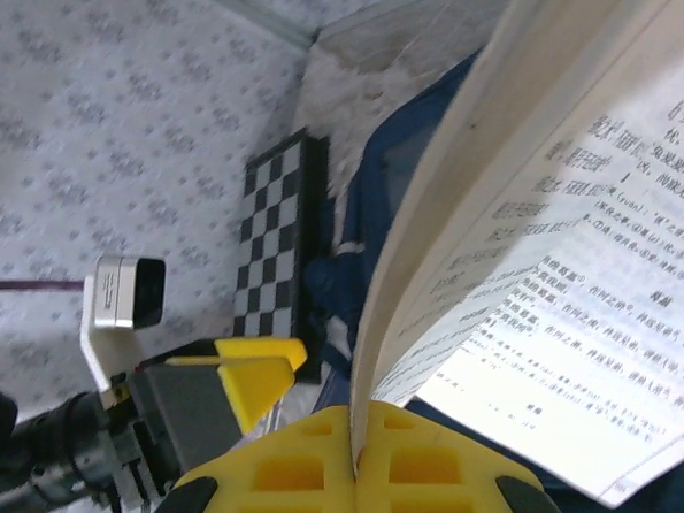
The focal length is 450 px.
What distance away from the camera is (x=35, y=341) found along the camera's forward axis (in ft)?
2.030

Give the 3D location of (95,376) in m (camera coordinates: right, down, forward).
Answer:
(-0.135, 0.066, 0.248)

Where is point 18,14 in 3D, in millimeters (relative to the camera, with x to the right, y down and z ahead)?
(-402, -301, 562)

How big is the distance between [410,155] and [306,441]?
41.0 centimetres

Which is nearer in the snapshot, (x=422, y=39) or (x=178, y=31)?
(x=422, y=39)

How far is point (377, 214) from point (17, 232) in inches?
18.77

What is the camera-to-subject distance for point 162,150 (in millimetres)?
688

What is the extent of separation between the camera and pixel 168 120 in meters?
0.688

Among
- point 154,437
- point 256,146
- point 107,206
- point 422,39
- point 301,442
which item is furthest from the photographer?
point 256,146

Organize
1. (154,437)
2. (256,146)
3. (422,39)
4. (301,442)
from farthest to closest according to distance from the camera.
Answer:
1. (256,146)
2. (422,39)
3. (154,437)
4. (301,442)

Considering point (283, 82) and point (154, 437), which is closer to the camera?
point (154, 437)

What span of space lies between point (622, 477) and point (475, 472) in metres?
0.181

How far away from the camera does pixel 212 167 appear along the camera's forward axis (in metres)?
0.739

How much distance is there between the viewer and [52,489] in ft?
0.801

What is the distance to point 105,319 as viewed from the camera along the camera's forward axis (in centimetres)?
25.2

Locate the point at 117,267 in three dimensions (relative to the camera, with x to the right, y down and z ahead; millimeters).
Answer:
(-126, 6, 254)

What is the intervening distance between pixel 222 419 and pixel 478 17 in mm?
477

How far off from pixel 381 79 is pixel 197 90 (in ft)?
0.991

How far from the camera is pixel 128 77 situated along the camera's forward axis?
646 millimetres

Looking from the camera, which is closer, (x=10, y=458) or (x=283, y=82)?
(x=10, y=458)

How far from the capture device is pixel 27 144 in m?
0.586

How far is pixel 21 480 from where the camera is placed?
0.242 metres

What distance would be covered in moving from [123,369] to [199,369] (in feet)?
0.237
